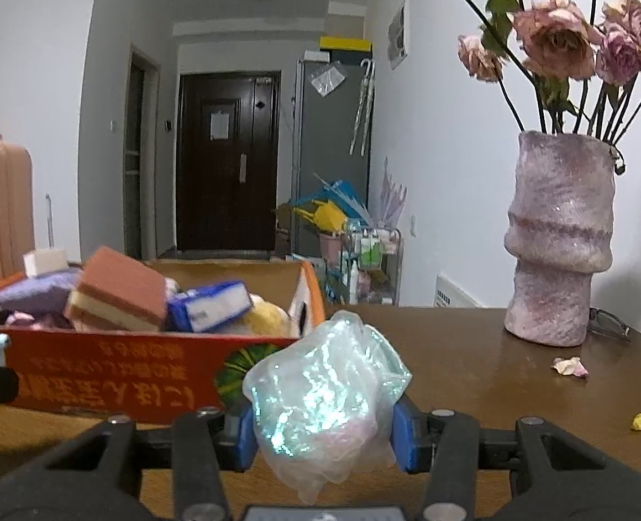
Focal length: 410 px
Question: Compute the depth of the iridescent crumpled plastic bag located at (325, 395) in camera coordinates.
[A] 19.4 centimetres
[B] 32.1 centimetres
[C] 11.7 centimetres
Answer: C

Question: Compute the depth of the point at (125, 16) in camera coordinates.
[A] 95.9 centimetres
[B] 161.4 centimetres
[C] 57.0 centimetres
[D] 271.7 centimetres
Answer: D

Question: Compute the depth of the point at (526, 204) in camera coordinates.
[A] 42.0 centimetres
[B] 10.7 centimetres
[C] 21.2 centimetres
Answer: A

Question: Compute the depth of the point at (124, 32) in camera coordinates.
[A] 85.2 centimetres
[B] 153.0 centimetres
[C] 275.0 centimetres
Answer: C

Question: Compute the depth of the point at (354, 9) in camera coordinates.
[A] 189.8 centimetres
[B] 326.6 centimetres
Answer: B

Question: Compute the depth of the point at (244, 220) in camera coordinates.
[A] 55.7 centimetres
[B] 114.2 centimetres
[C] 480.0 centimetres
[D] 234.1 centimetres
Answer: C

